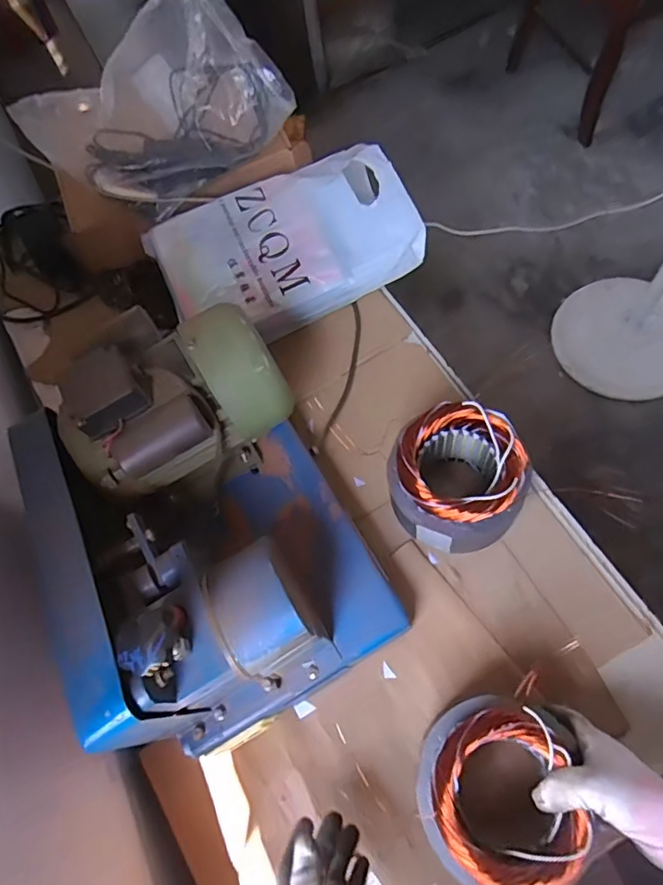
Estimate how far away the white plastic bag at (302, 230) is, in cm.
77.6
